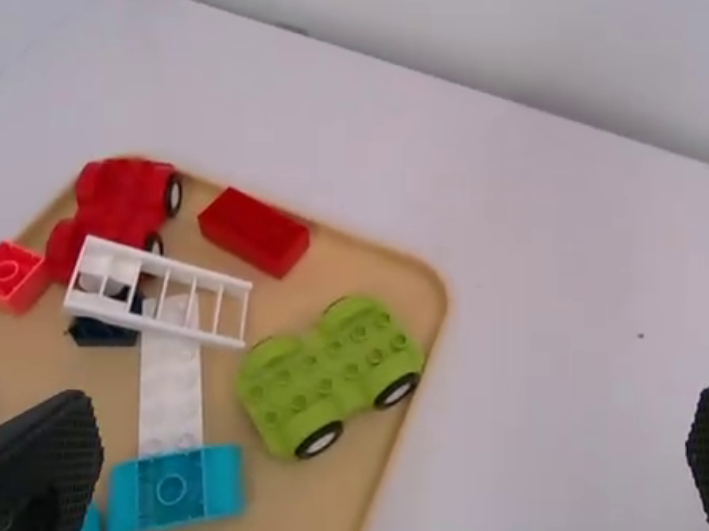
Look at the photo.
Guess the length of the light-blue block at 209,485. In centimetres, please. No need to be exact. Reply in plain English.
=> From one end to the other, the light-blue block at 209,485 is roughly 6 cm.
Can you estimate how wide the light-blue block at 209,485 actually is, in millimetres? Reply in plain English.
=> The span of the light-blue block at 209,485 from edge to edge is 33 mm.
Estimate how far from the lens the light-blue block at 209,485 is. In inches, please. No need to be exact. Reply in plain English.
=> The light-blue block at 209,485 sits 11 in from the camera.
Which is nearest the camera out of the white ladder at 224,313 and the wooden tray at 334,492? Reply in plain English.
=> Comparing the white ladder at 224,313 and the wooden tray at 334,492, the smaller distance from the camera belongs to the wooden tray.
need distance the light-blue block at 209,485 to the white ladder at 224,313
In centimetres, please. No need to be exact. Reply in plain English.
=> The segment joining the light-blue block at 209,485 and the white ladder at 224,313 has a length of 10 cm.
